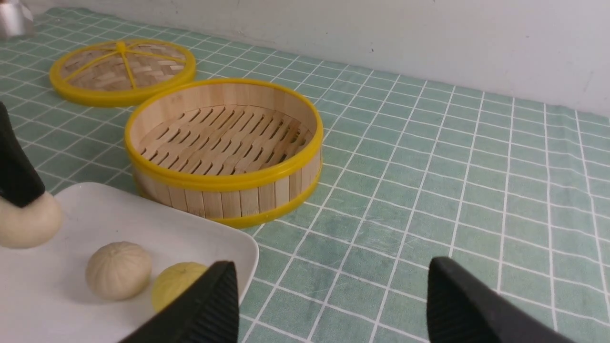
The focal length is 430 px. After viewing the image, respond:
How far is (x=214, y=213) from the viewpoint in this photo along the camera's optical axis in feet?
1.449

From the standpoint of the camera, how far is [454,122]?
2.146 ft

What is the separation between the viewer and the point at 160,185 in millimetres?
436

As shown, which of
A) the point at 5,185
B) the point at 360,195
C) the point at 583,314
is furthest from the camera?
the point at 360,195

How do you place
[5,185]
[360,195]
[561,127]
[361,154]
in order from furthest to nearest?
[561,127] → [361,154] → [360,195] → [5,185]

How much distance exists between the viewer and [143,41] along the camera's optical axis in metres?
0.773

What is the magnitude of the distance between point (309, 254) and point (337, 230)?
0.150 feet

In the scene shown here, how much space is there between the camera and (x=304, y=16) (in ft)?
2.552

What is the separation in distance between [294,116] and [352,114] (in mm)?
125

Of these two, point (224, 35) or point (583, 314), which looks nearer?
point (583, 314)

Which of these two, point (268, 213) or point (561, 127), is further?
point (561, 127)

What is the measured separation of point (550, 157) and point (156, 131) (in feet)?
1.706

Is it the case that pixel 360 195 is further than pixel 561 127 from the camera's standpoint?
No

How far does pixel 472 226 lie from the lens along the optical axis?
0.476 meters

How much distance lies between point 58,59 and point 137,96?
0.650 feet

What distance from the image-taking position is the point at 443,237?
0.462 meters

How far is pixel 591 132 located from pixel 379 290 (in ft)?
1.523

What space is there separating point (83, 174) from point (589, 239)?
578 mm

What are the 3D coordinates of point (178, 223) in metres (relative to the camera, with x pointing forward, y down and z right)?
(0.437, 0.044, -0.137)

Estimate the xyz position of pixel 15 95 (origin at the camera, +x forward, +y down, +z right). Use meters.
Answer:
(0.660, -0.128, -0.455)

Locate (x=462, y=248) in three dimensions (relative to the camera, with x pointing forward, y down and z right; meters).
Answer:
(0.450, 0.072, 0.154)

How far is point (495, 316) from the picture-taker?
84 millimetres

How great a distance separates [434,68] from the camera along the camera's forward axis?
746mm
